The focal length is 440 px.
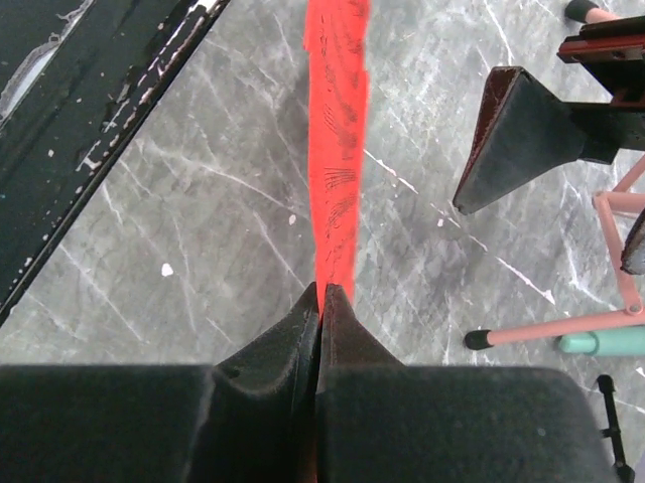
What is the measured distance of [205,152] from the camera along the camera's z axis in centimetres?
34.0

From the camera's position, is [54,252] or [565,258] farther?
[565,258]

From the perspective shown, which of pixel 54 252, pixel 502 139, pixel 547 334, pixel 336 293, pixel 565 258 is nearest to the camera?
pixel 336 293

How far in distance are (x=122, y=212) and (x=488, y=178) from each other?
0.258 meters

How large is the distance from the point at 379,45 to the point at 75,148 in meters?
0.249

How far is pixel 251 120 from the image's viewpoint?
34.6 cm

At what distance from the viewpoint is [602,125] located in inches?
9.33

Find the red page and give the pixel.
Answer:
(337,141)

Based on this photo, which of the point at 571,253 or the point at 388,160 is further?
the point at 571,253

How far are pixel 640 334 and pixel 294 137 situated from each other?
1.463ft

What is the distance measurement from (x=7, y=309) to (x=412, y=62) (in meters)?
0.370

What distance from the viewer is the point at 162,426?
0.032 meters

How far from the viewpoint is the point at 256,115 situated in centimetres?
34.7

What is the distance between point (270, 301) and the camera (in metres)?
0.374

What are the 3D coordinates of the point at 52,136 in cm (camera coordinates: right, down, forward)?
(-18.7, -7.3, 30.9)

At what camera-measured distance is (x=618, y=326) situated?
0.330m

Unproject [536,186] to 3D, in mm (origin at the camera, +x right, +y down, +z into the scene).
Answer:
(219, -56, 436)

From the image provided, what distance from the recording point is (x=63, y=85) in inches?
12.01
